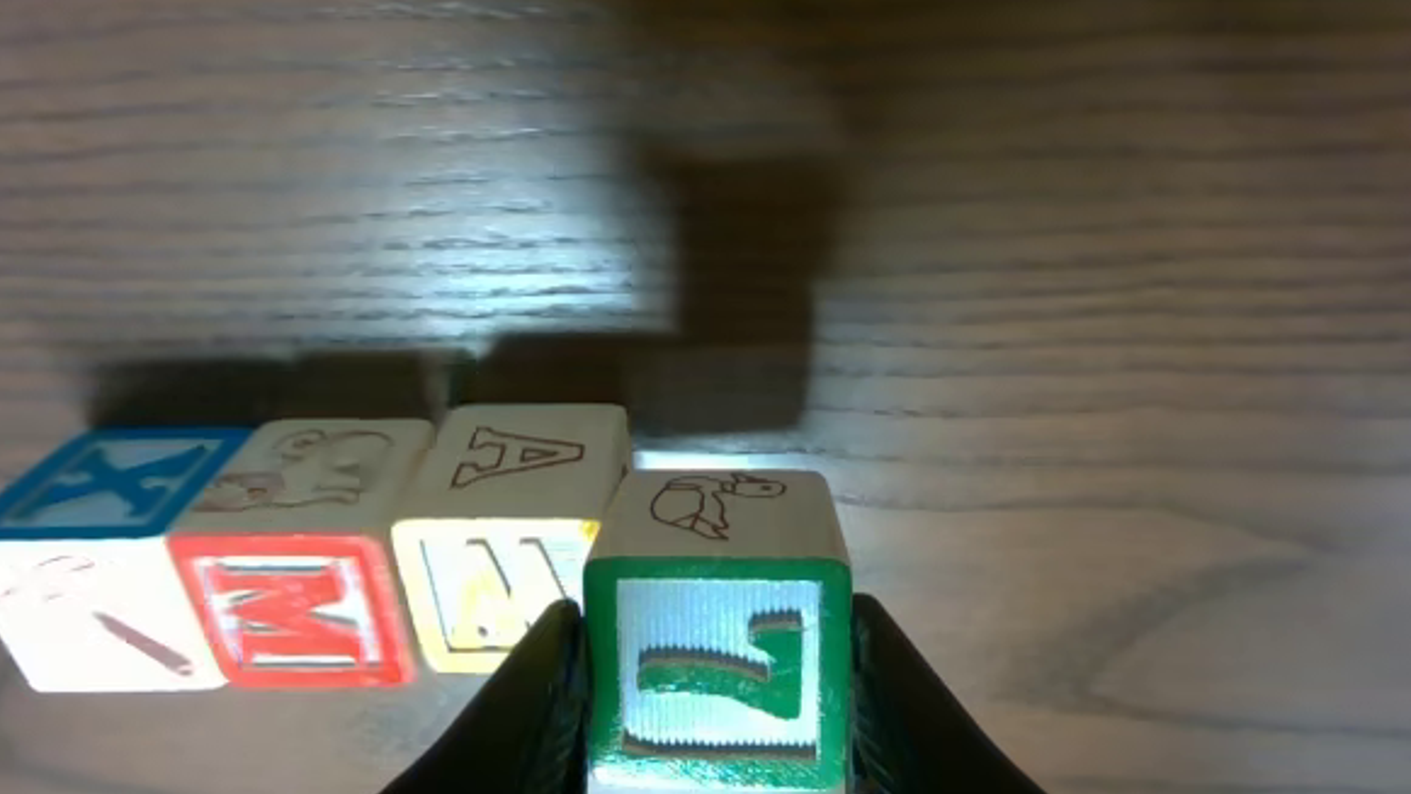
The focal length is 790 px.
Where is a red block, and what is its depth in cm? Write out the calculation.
Position in the image: (290, 591)
Opposite edges: (197, 610), (397, 610)
Size in pixels = 397 - 197 = 200 px
True size ~ 2.9 cm
Depth = focal length * true size / size in pixels = 790 * 2.9 / 200 = 11.5 cm
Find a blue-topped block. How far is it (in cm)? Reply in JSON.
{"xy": [117, 481], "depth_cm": 12.0}
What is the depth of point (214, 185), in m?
0.114
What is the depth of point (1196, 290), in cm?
12.3
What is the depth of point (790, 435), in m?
0.135
